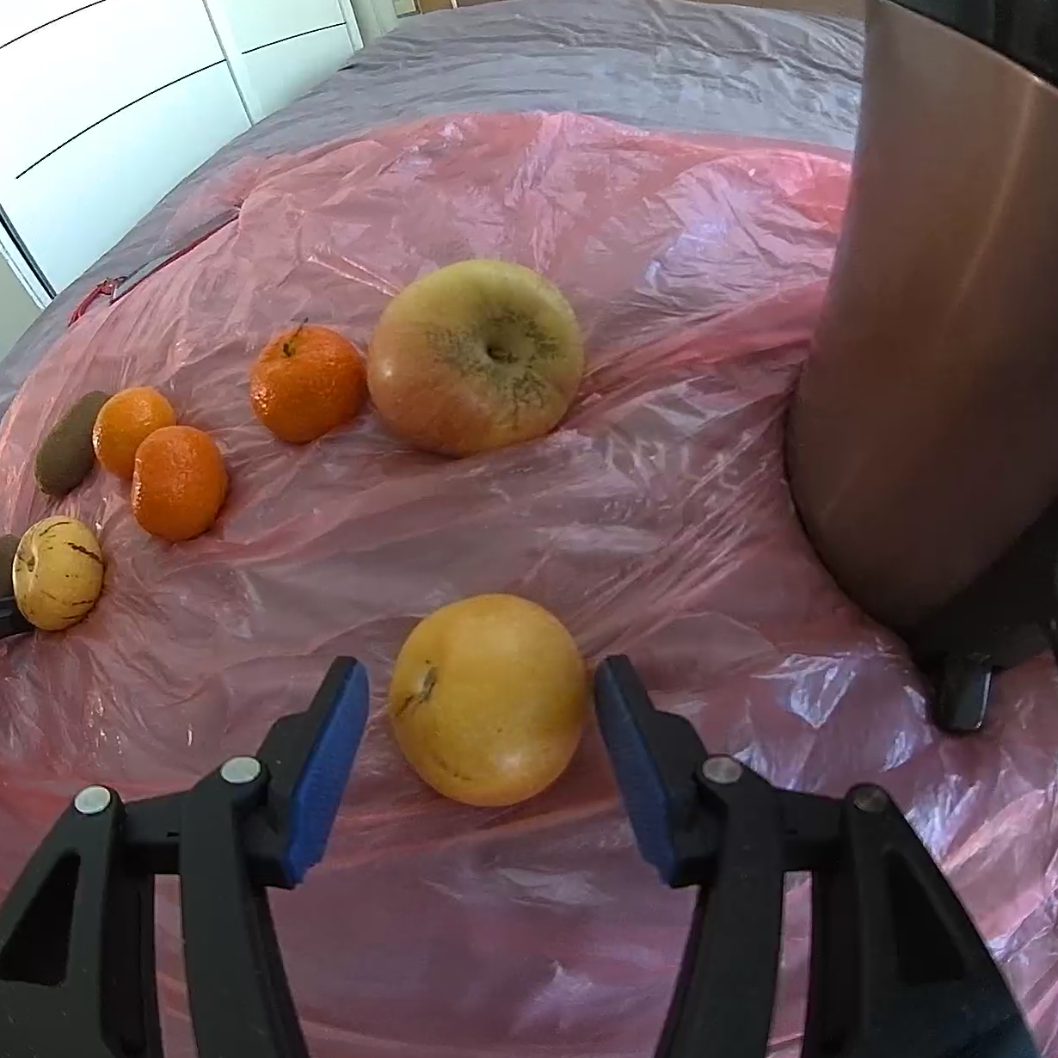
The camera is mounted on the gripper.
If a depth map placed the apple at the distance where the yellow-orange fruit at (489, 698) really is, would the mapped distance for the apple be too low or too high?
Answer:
too low
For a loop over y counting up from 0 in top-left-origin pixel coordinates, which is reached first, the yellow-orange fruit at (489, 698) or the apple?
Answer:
the apple
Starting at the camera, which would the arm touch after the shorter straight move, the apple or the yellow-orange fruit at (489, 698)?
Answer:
the yellow-orange fruit
